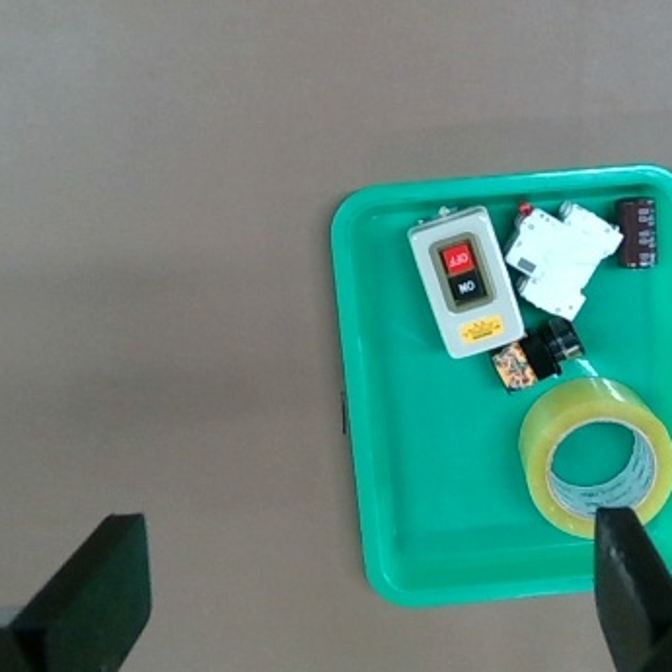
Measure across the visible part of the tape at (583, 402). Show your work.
Actual size ≈ 11.0 cm
Opposite edges: (524, 472), (669, 435)
Size in pixels = sqrt((669 - 524)^2 + (472 - 435)^2) = 150 px
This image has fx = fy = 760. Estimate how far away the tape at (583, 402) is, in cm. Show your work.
Distance = focal length * actual size / size in pixels = 760 * 11.0 / 150 = 55.7 cm
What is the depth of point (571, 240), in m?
0.548
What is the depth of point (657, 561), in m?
0.127
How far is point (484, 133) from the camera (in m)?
0.563
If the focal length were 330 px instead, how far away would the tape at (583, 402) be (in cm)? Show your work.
Distance = focal length * actual size / size in pixels = 330 * 11.0 / 150 = 24.2 cm
